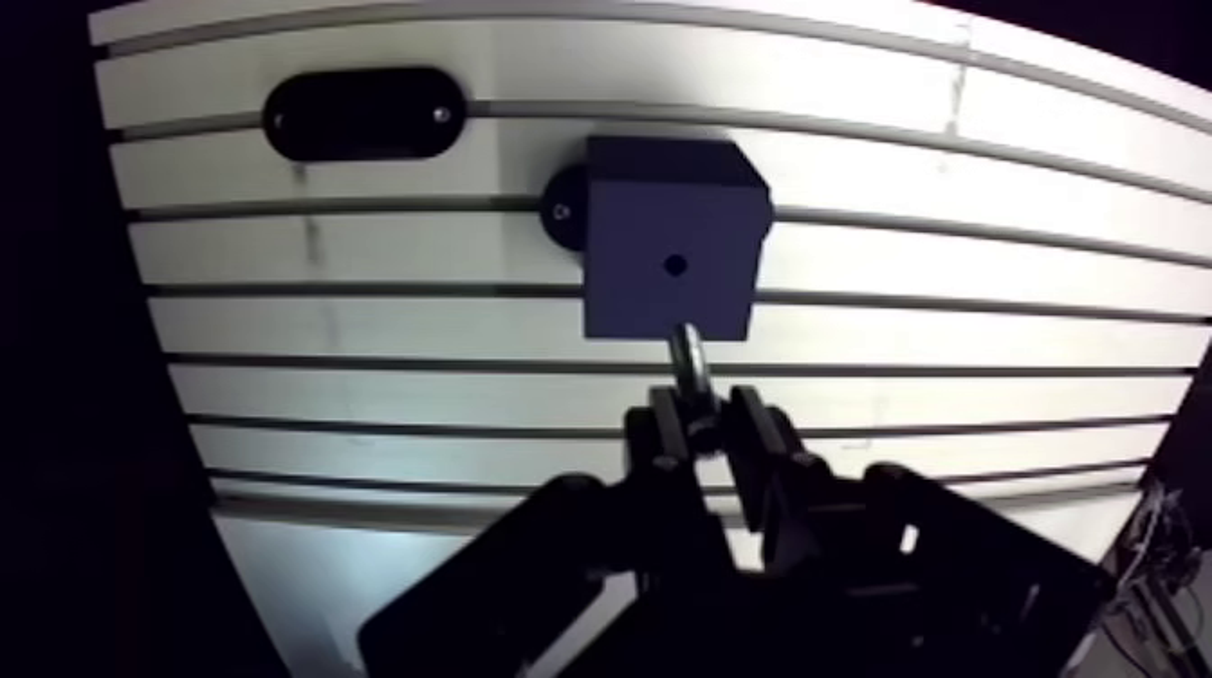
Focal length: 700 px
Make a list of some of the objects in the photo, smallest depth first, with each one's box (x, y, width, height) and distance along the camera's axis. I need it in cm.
1. dark gray box: [584, 137, 190, 204]; 28.0 cm
2. black oval plate: [262, 67, 205, 95]; 30.9 cm

